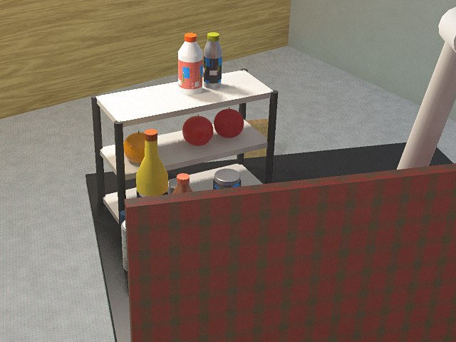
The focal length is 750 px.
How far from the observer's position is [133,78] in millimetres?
4802

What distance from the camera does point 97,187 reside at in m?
1.998

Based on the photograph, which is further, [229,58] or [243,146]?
[229,58]

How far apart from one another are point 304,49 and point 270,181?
3.484m

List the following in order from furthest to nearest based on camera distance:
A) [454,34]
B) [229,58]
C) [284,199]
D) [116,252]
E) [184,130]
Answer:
[229,58] → [184,130] → [116,252] → [454,34] → [284,199]

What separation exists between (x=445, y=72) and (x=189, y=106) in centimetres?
63.6

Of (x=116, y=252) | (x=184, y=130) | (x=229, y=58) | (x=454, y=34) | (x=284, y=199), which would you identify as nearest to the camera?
(x=284, y=199)

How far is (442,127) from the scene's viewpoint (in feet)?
5.055

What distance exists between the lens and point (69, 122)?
4.326m

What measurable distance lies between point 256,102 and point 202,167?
2.495 meters

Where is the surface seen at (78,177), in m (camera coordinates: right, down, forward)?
(-0.759, 0.031, 3.801)

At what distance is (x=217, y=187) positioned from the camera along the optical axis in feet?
6.213

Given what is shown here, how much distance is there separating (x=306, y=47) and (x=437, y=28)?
3.834ft

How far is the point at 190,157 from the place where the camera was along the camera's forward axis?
1915 mm

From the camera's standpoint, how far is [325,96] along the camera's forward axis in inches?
187.16

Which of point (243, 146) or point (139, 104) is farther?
point (243, 146)

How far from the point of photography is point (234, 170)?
6.313ft

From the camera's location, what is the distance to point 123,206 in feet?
6.098

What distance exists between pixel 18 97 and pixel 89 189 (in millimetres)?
2475

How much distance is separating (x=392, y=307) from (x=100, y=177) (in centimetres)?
103.8

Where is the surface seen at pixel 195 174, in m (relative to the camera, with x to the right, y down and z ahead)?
(-0.092, 0.011, 2.130)

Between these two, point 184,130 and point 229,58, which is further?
point 229,58

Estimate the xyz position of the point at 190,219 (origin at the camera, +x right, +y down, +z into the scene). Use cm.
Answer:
(-4.8, 6.2, 97.1)
